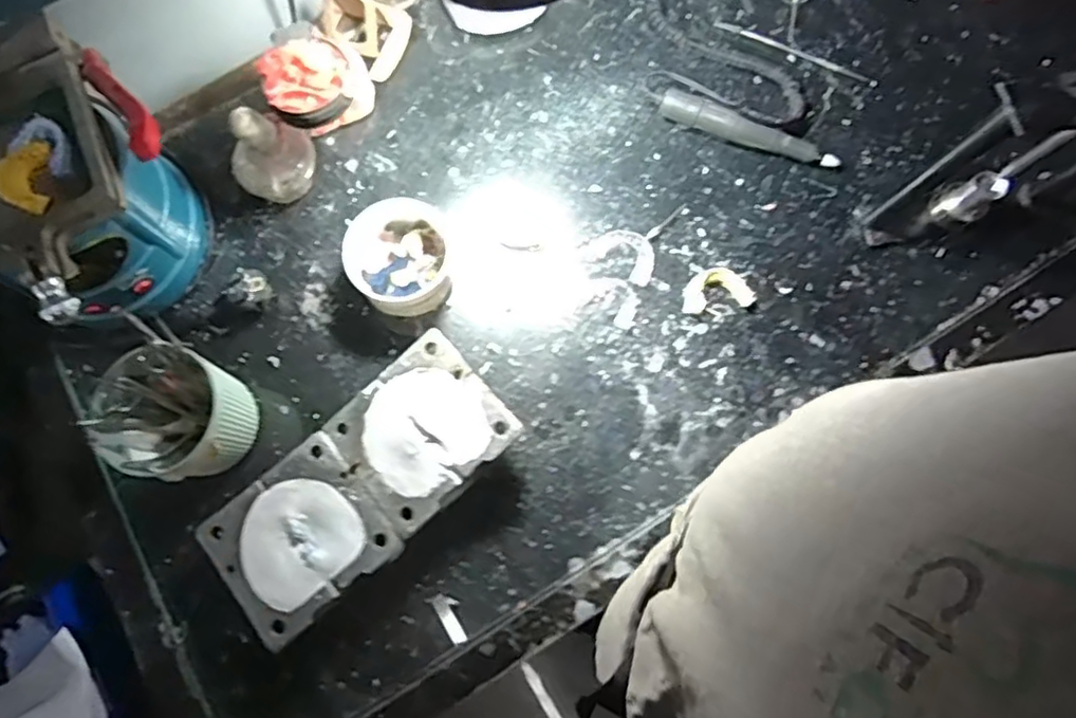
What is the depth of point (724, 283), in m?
0.61
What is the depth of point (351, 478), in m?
0.54
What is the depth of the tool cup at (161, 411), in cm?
56.1
